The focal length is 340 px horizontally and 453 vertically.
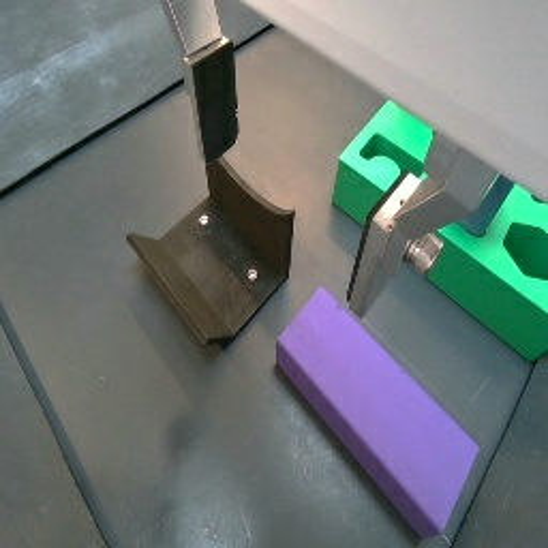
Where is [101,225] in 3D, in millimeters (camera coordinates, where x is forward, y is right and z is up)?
(370, -185, 40)

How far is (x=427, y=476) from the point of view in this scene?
231mm

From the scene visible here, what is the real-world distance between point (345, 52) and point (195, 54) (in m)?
0.079

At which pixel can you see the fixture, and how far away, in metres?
(215, 262), 0.342 metres

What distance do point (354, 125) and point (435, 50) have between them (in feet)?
1.366

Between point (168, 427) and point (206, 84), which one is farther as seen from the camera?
point (168, 427)

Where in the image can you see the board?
(461, 225)

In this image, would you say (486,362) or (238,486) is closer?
(238,486)

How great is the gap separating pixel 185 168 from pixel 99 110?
132 mm

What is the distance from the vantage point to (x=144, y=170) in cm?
40.9

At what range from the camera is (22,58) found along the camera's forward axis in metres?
0.391

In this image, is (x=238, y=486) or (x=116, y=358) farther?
(x=116, y=358)

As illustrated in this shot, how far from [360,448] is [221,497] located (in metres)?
0.110

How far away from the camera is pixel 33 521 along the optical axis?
0.218 m

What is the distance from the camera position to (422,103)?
2.78 inches

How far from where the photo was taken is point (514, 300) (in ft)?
0.943

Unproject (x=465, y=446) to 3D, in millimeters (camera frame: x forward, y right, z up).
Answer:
(240, 144, -94)

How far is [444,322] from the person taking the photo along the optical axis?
1.062ft

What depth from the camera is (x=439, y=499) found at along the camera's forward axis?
22.5cm
